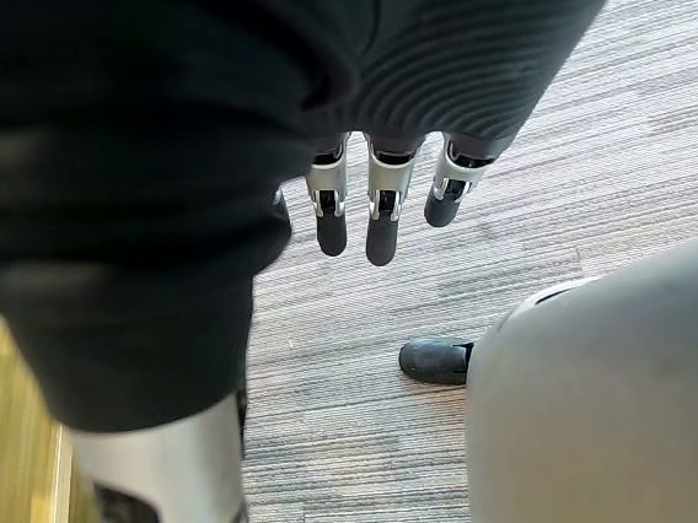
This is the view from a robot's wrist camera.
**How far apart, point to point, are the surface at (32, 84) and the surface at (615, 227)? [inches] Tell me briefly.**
Between the surface at (32, 84) and the surface at (615, 227), the distance is 24.5 inches.

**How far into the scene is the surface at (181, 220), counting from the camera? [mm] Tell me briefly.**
From the viewpoint of this photo, the surface at (181, 220) is 47 millimeters away.

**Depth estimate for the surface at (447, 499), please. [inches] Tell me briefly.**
The distance between the lens and the surface at (447, 499) is 19.3 inches.

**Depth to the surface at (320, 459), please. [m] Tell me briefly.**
In this image, the depth of the surface at (320, 459) is roughly 0.556 meters.

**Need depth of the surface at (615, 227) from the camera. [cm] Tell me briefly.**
The surface at (615, 227) is at a depth of 51.1 centimeters.

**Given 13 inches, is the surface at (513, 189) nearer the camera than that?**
no

